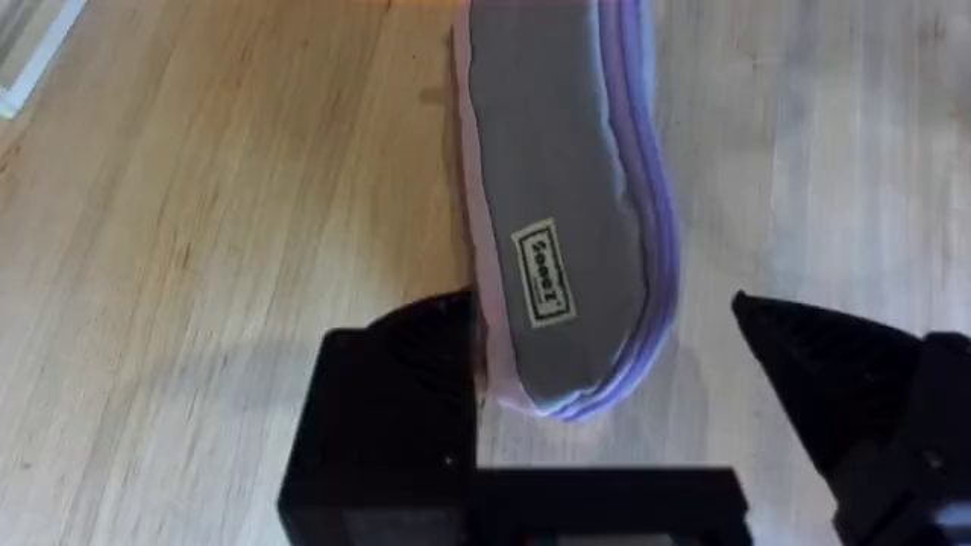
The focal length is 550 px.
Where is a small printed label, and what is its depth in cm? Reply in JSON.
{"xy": [551, 304], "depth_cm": 21.1}
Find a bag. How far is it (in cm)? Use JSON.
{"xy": [568, 191], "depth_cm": 20.4}
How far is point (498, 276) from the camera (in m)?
0.236
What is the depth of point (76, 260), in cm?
24.6
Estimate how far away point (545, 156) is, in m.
0.214
